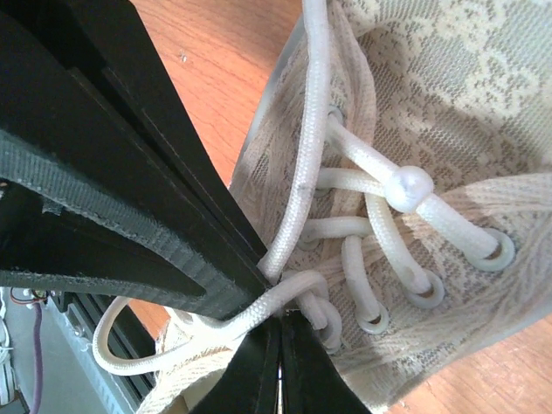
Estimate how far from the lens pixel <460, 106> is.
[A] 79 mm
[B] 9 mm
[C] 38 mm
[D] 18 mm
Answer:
[A]
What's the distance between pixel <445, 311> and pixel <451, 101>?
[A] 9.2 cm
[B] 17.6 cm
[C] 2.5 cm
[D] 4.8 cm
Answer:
[D]
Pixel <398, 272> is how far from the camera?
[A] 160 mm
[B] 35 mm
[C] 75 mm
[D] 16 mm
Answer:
[C]
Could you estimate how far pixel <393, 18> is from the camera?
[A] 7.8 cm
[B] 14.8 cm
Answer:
[A]
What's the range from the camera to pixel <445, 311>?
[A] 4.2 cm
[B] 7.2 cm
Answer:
[B]
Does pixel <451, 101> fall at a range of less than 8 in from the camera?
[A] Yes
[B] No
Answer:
[A]
